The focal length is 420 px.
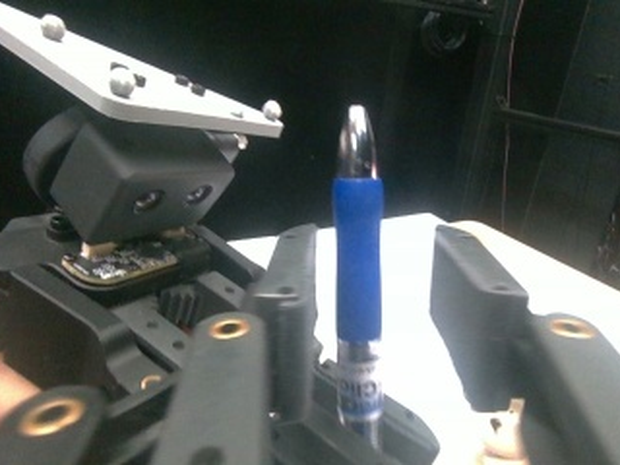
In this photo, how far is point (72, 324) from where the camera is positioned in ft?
0.341

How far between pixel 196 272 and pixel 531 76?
1.477m

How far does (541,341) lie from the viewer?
62 mm

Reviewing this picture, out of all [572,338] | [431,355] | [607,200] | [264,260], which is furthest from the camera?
[607,200]

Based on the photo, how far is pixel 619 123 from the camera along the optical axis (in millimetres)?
1265

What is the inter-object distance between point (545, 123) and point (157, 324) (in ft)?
4.459

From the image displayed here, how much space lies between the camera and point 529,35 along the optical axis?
4.204ft

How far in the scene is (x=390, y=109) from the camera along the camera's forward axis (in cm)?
122.0

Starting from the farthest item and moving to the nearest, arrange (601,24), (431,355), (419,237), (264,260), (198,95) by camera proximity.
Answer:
(601,24) → (419,237) → (264,260) → (431,355) → (198,95)

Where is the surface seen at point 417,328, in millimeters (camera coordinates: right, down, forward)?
(95, 84, 365)

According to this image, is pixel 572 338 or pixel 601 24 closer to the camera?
pixel 572 338

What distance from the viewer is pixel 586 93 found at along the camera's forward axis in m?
1.272

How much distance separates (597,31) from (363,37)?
0.745 m

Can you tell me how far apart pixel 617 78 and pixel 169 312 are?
155.3 cm

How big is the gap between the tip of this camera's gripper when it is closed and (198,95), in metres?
0.074

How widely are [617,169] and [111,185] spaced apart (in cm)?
162.8

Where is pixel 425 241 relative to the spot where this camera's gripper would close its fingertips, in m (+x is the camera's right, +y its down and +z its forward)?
(0.135, 0.003, 0.426)

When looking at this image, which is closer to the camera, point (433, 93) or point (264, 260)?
point (264, 260)

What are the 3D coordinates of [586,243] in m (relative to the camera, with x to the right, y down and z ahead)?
(0.976, 0.038, 1.434)

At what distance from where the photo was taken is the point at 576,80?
50.05 inches

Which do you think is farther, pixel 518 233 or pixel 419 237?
pixel 518 233

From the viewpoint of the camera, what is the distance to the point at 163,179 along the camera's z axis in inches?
4.85

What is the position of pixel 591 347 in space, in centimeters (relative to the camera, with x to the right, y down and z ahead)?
(4.2, 1.7, 6.0)

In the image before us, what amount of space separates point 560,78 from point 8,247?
5.038 feet

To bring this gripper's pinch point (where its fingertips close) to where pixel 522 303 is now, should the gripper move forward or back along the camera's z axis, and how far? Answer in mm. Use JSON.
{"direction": "back", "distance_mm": 44}

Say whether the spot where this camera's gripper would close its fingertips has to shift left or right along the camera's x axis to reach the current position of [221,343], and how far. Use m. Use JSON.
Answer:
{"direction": "left", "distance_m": 0.027}

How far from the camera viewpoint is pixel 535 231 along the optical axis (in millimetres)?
1456
